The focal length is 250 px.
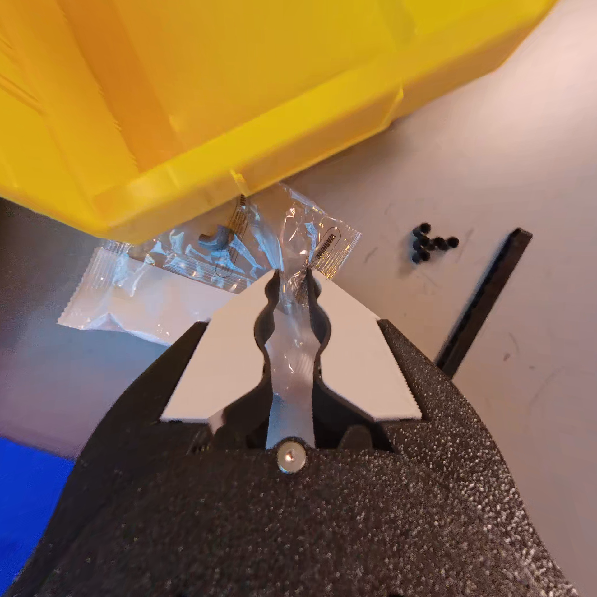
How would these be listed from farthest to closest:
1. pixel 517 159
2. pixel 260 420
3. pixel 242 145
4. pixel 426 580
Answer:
pixel 517 159
pixel 242 145
pixel 260 420
pixel 426 580

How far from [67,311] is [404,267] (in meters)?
0.21

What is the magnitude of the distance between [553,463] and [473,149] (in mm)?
197

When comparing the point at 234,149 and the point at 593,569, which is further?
the point at 593,569

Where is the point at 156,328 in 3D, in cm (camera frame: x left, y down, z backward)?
(8.5, 1.8, -15.0)

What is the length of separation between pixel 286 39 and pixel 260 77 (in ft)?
0.09

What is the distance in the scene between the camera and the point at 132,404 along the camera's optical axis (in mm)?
66

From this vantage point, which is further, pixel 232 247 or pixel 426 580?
pixel 232 247

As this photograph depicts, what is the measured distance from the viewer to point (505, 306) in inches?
6.00

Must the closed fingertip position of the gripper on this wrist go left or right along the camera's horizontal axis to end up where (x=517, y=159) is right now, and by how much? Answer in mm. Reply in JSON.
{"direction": "right", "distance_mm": 131}

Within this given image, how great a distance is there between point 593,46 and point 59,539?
0.30 metres

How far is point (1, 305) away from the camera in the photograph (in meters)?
0.16

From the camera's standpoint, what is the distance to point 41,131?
3.22 inches

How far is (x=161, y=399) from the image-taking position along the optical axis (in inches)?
2.66

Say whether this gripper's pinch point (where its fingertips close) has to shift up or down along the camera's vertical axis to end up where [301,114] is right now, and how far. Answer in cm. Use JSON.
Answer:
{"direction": "up", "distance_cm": 6.0}

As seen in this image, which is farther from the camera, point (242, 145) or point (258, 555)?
point (242, 145)

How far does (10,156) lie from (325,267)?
0.13 metres

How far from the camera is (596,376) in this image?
0.15 metres

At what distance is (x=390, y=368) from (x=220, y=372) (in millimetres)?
52

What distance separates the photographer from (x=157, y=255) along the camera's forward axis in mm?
156

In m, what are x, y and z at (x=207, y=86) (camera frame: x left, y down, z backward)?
(0.055, -0.128, -0.151)

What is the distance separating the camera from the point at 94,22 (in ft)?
0.50

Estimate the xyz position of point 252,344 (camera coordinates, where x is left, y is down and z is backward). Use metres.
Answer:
(0.016, 0.016, -0.085)

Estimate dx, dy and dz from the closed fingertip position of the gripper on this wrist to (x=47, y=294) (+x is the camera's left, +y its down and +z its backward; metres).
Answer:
(0.159, 0.012, -0.006)

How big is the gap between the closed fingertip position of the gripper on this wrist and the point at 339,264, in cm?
2.6

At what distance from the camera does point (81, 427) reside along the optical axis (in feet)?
0.53

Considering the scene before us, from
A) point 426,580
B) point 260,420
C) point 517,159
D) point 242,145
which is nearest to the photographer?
point 426,580
